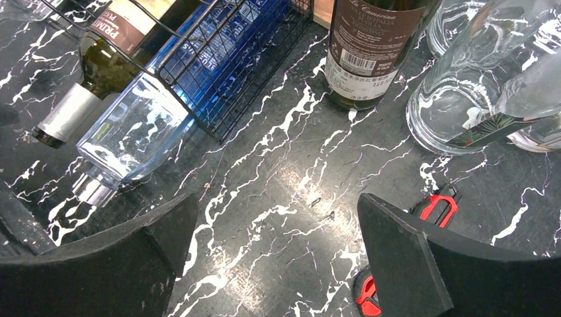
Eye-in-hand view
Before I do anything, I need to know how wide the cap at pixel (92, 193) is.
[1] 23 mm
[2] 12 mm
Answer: [1] 23 mm
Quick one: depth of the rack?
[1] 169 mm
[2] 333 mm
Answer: [2] 333 mm
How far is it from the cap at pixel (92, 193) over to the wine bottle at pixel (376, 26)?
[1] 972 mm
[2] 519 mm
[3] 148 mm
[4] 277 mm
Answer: [4] 277 mm
